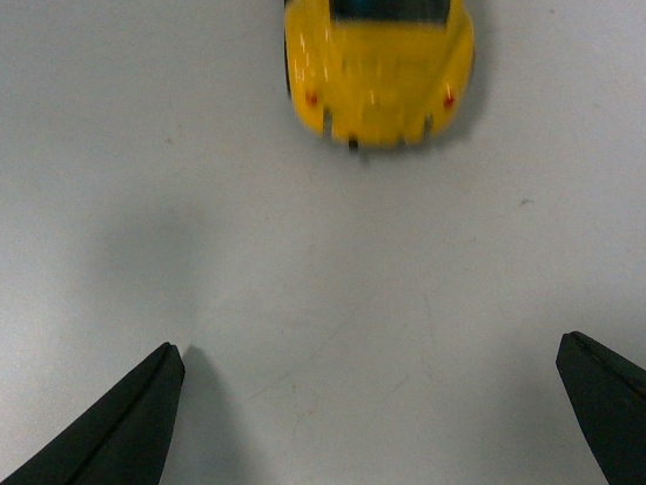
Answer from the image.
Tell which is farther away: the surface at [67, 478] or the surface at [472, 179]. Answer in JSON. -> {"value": "surface at [472, 179]"}
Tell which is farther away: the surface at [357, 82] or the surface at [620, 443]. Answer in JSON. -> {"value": "surface at [357, 82]"}
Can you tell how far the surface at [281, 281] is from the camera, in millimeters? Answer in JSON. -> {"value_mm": 109}
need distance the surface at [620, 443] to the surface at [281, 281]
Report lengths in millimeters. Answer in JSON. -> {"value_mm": 73}
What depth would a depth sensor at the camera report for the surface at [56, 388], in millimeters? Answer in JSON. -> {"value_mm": 98}
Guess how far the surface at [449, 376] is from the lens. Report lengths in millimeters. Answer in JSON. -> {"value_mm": 108}
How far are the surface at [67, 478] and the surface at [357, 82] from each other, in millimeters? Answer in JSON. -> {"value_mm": 93}
